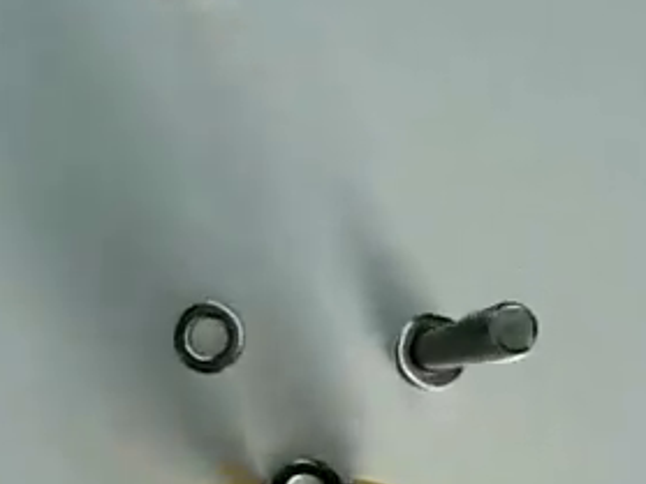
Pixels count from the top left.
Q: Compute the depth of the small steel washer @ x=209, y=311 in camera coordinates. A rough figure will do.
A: The camera is 0.13 m from the small steel washer @ x=209, y=311.
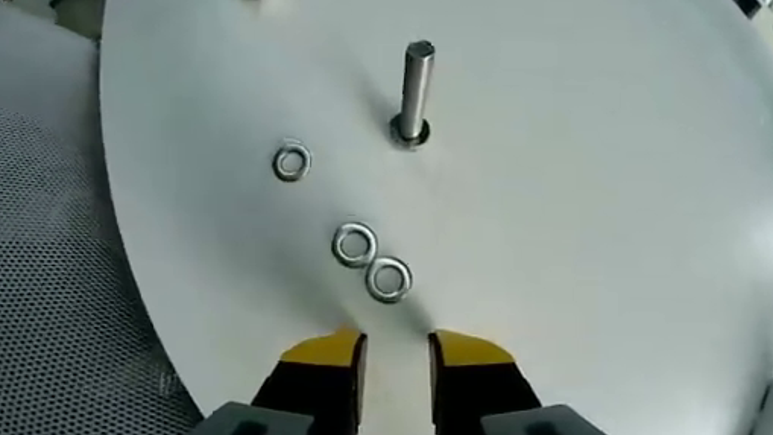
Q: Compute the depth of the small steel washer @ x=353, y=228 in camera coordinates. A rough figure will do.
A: The camera is 0.13 m from the small steel washer @ x=353, y=228.
